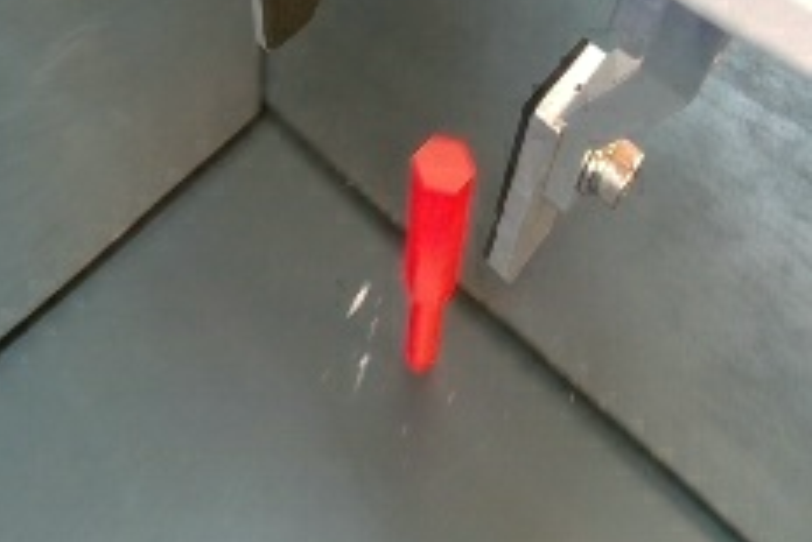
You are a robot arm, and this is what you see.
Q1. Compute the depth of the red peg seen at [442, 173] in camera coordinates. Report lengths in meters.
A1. approximately 0.196 m

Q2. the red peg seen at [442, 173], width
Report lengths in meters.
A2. approximately 0.020 m

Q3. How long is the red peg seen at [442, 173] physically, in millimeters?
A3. approximately 101 mm

